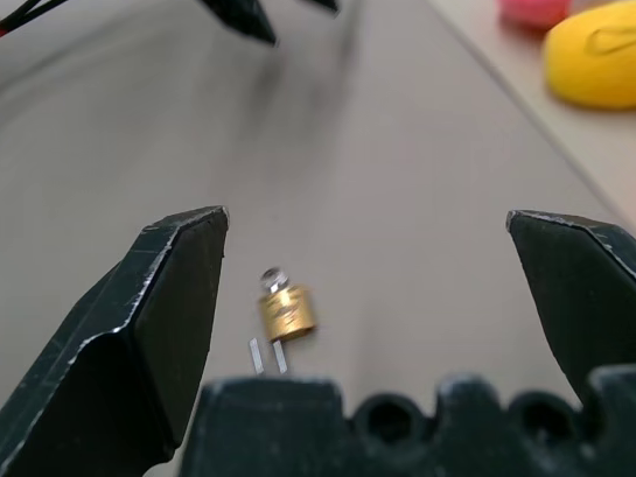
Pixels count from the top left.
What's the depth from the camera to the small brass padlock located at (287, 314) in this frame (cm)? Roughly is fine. 23 cm
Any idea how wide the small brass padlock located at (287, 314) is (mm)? 25 mm
